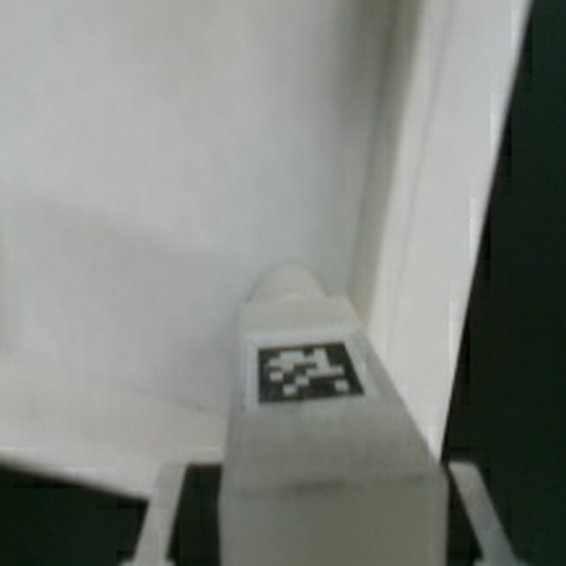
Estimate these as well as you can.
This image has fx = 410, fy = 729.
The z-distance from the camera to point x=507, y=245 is 6 in.
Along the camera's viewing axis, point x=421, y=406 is 5 in out.
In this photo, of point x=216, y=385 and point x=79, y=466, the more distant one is point x=216, y=385.
